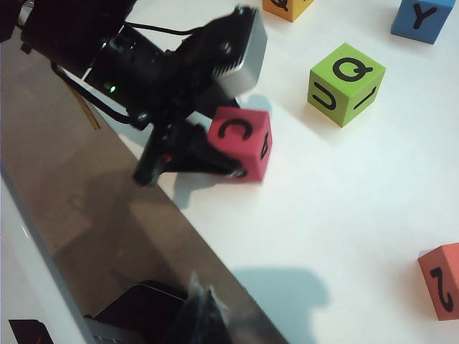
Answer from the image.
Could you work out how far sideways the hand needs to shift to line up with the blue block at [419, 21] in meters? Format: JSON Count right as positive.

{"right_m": 0.210}

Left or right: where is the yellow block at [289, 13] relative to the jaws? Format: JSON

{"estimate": "right"}

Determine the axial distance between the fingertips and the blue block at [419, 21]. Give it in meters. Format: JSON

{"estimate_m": 0.340}

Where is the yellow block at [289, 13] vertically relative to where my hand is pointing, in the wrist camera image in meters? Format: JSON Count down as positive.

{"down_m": -0.034}

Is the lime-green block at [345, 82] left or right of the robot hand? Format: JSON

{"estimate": "right"}

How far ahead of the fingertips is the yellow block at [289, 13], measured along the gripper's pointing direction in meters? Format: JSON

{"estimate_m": 0.401}

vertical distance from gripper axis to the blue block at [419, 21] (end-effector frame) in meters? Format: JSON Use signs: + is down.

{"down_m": -0.034}

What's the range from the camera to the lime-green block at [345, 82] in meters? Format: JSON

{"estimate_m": 0.314}

